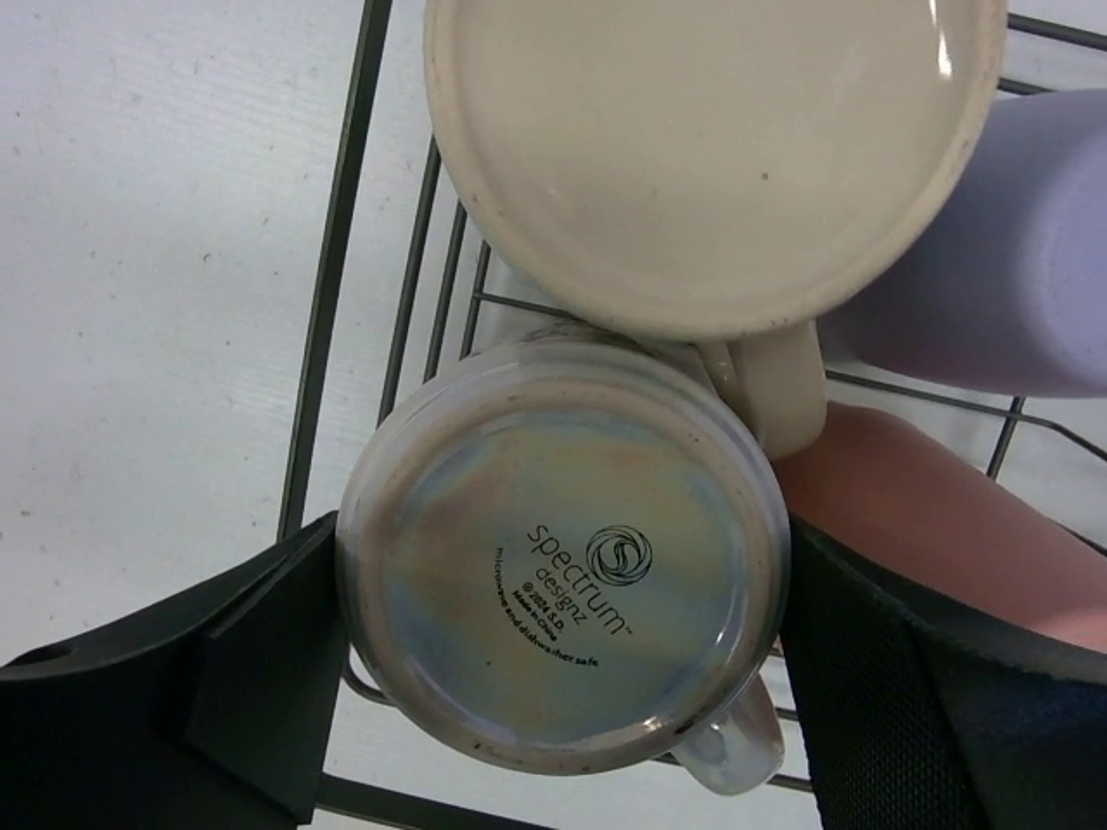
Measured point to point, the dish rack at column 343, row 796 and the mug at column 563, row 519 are 26 cm apart.
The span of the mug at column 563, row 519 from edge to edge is 8 cm.
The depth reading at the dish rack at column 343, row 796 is 30 cm.
